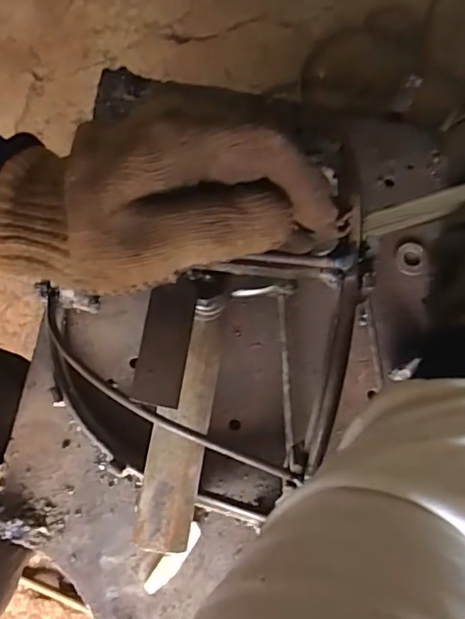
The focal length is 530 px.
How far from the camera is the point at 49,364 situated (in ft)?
1.170

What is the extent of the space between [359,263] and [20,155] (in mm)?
163

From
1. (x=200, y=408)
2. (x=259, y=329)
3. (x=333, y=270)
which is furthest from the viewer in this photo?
(x=259, y=329)

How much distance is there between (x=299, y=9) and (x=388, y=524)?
1.463 m

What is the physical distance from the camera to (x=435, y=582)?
0.565ft

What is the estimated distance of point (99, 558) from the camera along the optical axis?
0.325m

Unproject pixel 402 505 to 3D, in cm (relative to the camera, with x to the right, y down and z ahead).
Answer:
(6.3, 7.3, 19.5)

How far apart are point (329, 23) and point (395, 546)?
1.446m

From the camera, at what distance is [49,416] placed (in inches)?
13.75

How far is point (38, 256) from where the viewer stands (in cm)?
23.9

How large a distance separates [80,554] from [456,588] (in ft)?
0.776

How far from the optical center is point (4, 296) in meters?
1.229

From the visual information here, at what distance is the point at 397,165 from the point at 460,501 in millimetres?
284

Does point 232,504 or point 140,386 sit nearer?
point 140,386

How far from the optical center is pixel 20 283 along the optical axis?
1231 millimetres

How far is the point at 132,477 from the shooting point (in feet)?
1.123

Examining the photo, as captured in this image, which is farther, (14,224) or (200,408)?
(200,408)

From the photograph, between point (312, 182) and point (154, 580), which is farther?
point (154, 580)

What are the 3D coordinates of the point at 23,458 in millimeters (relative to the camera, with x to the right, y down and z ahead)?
(-137, 97, 341)

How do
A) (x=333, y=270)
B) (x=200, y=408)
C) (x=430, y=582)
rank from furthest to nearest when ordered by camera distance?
(x=200, y=408), (x=333, y=270), (x=430, y=582)

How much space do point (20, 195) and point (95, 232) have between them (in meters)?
0.043

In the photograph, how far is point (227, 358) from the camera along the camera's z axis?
366 mm

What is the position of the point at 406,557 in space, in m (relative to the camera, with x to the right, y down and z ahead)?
(0.060, 0.086, 0.180)
